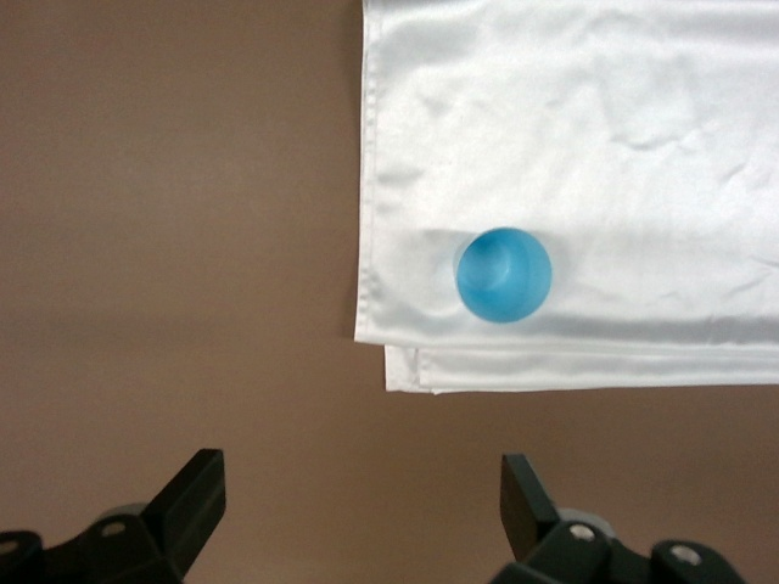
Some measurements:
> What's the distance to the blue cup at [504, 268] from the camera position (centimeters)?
41 cm
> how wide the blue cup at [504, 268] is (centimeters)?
8 cm
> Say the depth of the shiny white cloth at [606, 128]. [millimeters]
424 mm
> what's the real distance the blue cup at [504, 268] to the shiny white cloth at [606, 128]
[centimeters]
16 cm
